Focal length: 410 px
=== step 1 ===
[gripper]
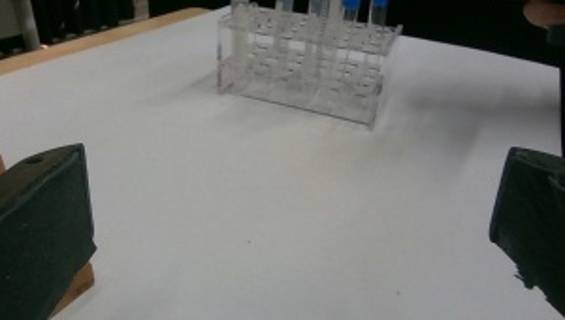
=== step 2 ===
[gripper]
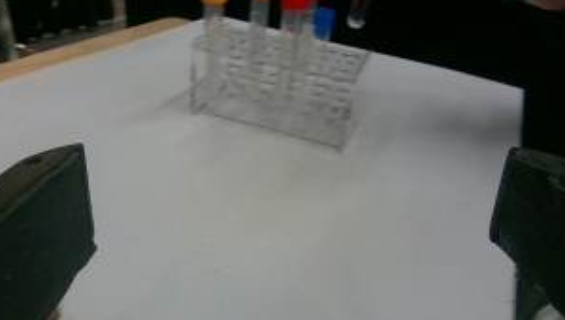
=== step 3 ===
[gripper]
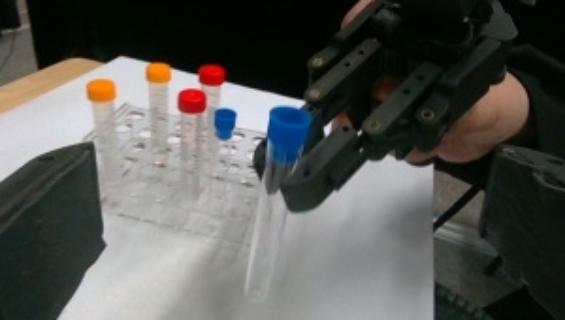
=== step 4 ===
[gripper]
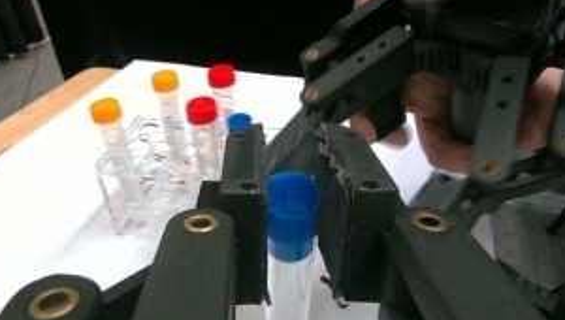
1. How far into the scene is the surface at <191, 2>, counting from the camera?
Approx. 1200 millimeters
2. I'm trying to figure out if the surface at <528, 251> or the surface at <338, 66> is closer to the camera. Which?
The surface at <338, 66>
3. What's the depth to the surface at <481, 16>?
Approx. 151 millimeters
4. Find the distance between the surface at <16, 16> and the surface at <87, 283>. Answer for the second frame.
Approx. 2355 millimeters
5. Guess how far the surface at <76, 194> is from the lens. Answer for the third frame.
Approx. 75 millimeters
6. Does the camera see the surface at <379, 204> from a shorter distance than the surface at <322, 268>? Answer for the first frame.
No
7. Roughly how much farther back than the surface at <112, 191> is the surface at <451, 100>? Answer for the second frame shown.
Approx. 211 millimeters
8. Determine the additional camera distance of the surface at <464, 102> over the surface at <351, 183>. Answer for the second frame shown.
Approx. 167 millimeters
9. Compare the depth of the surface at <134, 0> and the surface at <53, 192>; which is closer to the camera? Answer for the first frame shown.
The surface at <53, 192>
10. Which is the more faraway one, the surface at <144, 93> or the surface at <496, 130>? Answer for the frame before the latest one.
The surface at <144, 93>
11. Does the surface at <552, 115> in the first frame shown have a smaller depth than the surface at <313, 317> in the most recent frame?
No
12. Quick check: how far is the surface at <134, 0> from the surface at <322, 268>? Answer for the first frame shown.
Approx. 2823 millimeters
